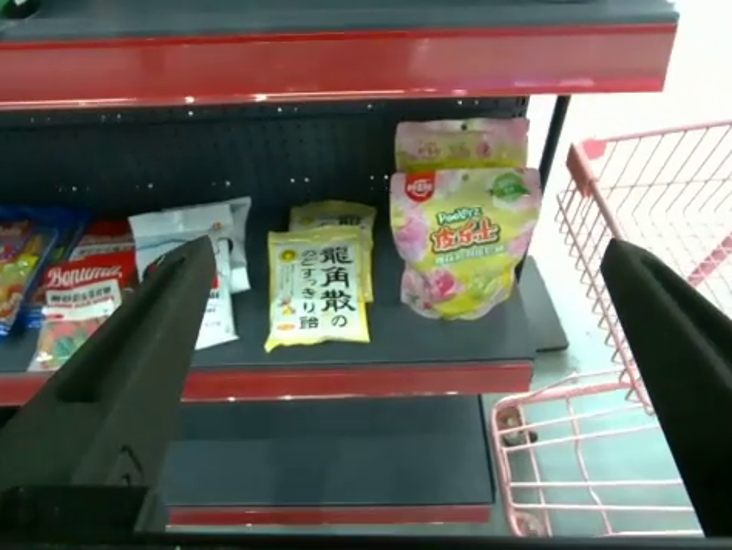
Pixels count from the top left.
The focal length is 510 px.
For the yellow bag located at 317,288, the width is 5in.
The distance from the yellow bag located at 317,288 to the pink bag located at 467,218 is 9in.
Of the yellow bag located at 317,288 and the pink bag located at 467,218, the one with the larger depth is the yellow bag.
